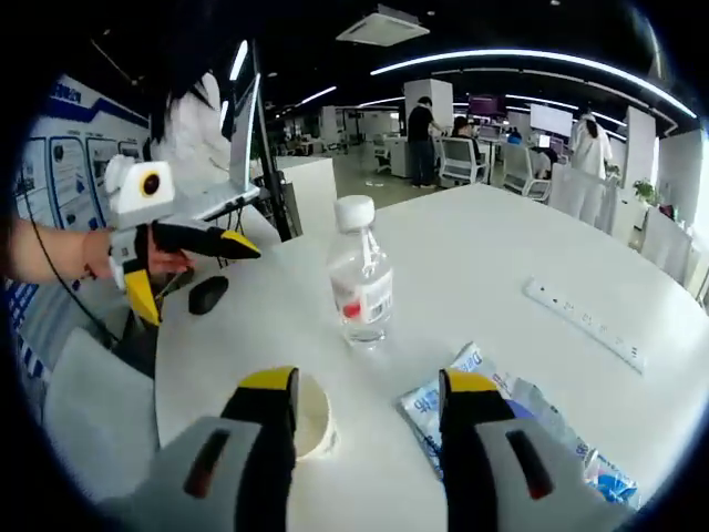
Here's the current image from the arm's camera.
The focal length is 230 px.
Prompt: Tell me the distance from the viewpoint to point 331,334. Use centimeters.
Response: 29.3 centimeters.

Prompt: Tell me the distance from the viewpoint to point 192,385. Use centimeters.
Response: 21.7 centimeters.

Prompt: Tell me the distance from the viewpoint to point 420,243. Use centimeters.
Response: 47.4 centimeters.

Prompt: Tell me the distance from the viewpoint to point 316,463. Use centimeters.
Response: 15.5 centimeters.

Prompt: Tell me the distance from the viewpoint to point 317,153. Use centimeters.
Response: 486.0 centimeters.

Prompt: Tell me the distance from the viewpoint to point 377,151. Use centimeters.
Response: 430.8 centimeters.

